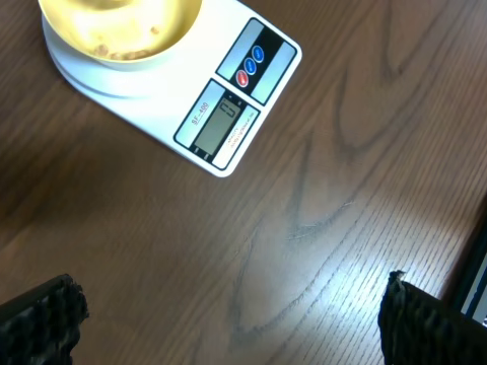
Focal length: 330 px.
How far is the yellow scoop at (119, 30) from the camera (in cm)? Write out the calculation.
Real size ≈ 9.7 cm
Edge pixels: (55, 30), (187, 30)
Size in pixels = 187 - 55 = 132 px
Distance from the camera = focal length * real size / size in pixels = 330 * 9.7 / 132 = 24.2 cm
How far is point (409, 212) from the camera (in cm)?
33.3
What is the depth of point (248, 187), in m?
0.318
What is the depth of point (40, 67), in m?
0.308
